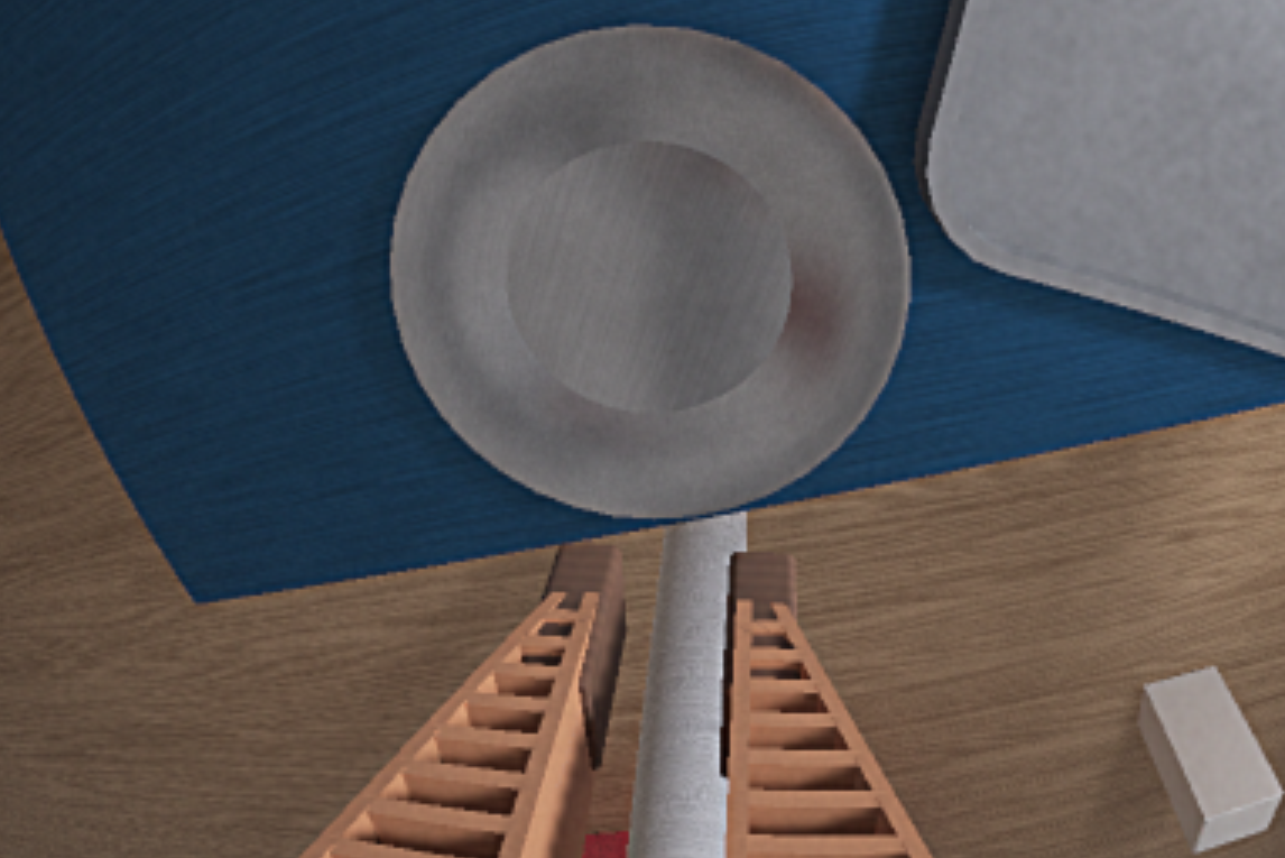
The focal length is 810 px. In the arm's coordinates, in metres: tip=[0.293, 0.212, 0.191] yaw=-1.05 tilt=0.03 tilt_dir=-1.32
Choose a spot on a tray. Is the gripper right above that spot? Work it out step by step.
Tray: pixel (1222, 55)
Going straight down, the gripper lands at: (711, 260)
Offset right in the image ≈ 0.177 m
Offset up in the image ≈ 0.093 m
Image right, in the arm's axes = (cos(yaw), sin(yaw)) = (cos(-1.05), sin(-1.05)) = (0.498, -0.867)
Image up, in the arm's axes = (-sin(yaw), cos(yaw)) = (0.867, 0.498)
Move = offset right * image right + offset up * image up = 0.177 * (0.498, -0.867) + 0.093 * (0.867, 0.498) = (0.169, -0.107) m
Goal = tip + move = (0.293, 0.212) + (0.169, -0.107) = (0.462, 0.105) m
Distance to move = sqrt(0.169^2 + (-0.107)^2) = 0.200 m
Lined up (within 0.02 m)? 0.200 >= 0.02, so no
